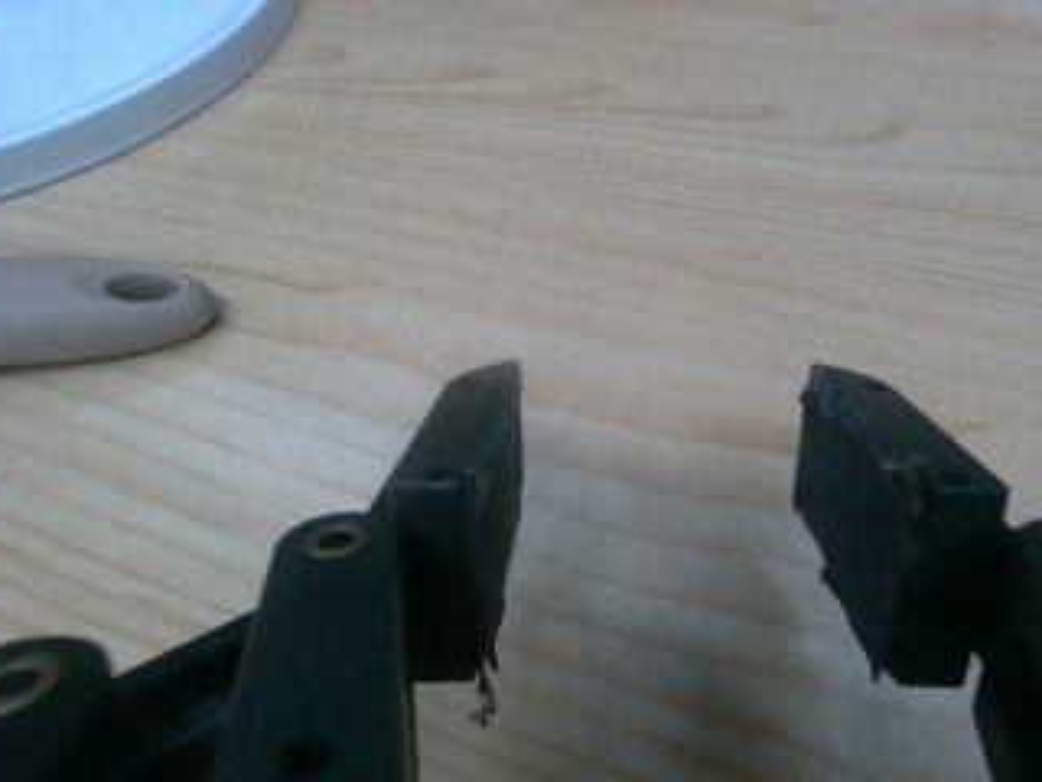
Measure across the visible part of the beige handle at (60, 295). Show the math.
Actual size ≈ 2.1 cm
Edges: (60, 259), (60, 360)
Apparent size = 360 − 259 = 101 px
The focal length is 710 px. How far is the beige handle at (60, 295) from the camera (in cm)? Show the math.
Depth = focal length × actual size / apparent size = 710 × 2.1 / 101 = 14.8 cm
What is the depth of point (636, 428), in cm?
13.5
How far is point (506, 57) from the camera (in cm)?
21.8
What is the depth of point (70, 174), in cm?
18.6
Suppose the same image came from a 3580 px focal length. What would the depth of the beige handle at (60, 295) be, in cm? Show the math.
Depth = focal length × actual size / apparent size = 3580 × 2.1 / 101 = 74.4 cm
